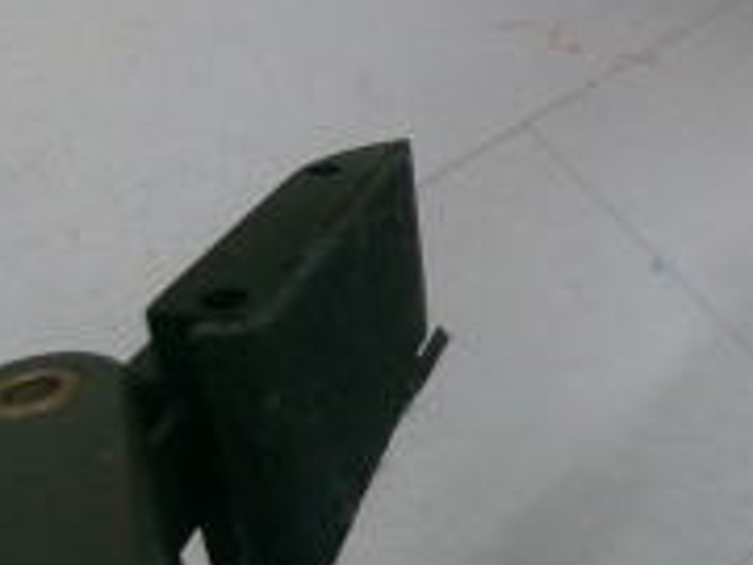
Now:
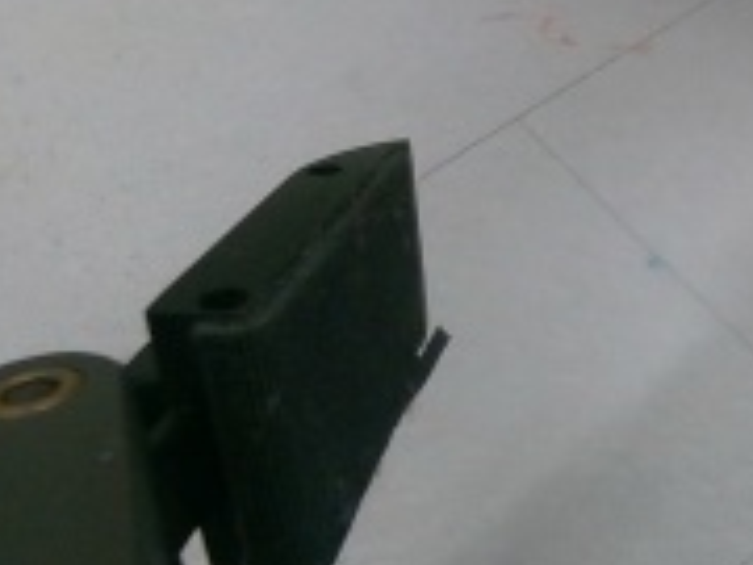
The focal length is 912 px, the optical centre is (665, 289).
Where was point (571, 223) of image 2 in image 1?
[576, 227]
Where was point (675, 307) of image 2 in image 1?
[678, 311]
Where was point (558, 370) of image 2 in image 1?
[562, 370]
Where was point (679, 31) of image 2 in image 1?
[685, 41]
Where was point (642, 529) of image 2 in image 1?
[642, 527]
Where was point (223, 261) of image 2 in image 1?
on the gripper
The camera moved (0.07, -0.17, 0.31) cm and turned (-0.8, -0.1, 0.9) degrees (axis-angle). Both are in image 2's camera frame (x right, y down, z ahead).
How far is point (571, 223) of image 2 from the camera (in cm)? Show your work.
Match in image 1: (576, 227)
Lens distortion: small
With the camera's turn undone = (576, 227) rotated by (0.8, 0.1, -0.9) degrees = (576, 216)
Shift in y = 216 − 223 = -7 px, too small to triangulate
Depth ≈ 17.0 cm
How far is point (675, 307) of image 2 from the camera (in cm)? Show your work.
Match in image 1: (678, 311)
Lens distortion: small
With the camera's turn undone = (678, 311) rotated by (0.8, 0.1, -0.9) degrees = (680, 298)
Shift in y = 298 − 307 = -9 px, too small to triangulate
Depth ≈ 16.3 cm
